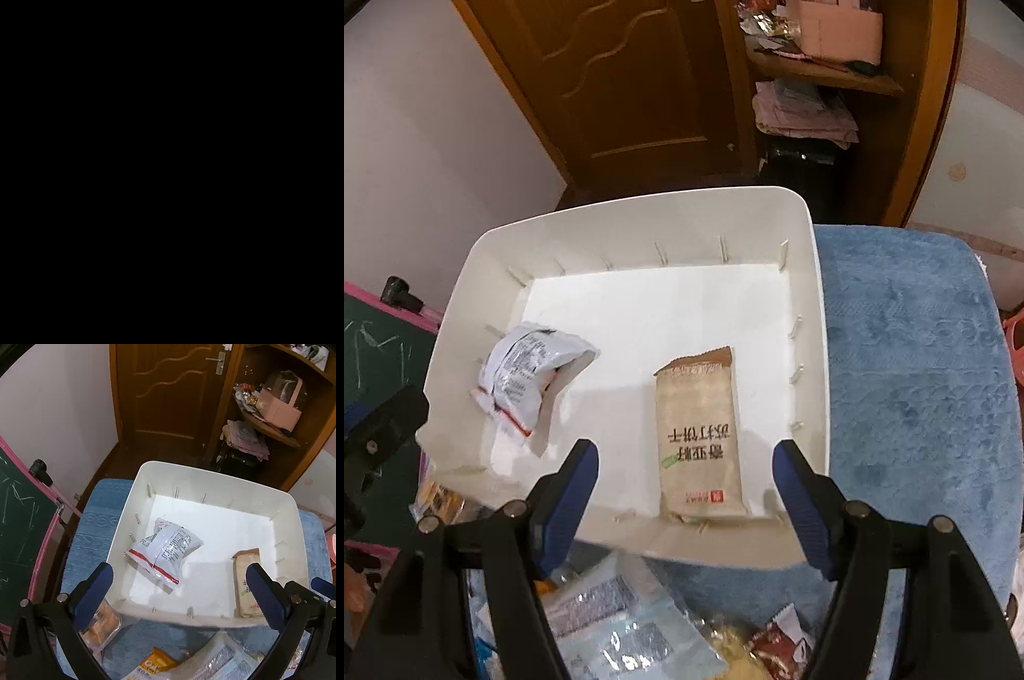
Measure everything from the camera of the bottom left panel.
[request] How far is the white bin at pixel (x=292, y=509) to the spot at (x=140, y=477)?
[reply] About 308 mm
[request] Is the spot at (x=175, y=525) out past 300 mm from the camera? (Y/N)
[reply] N
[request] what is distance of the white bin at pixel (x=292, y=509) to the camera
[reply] About 253 mm
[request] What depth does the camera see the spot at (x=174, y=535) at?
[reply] About 242 mm
